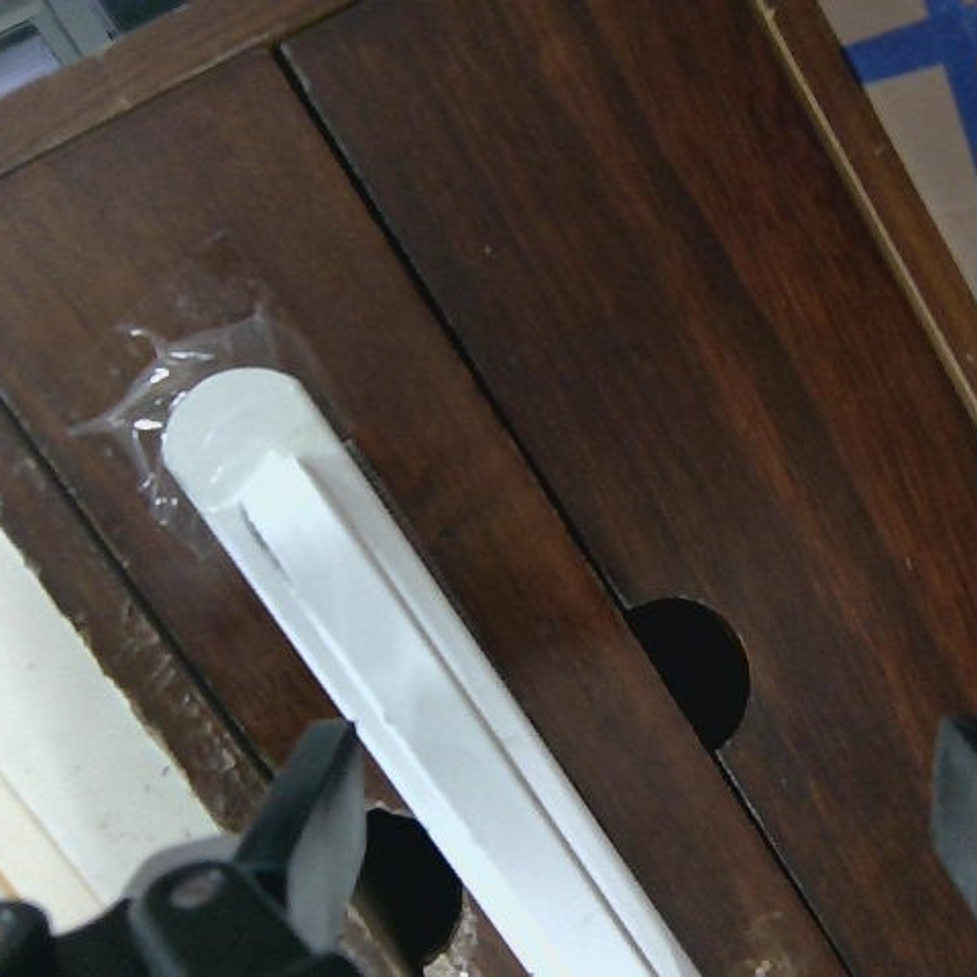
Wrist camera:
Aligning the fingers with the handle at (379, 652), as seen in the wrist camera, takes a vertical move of 0.008 m up.
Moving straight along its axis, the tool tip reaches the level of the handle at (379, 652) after 0.008 m.
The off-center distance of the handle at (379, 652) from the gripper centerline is 0.046 m to the left.
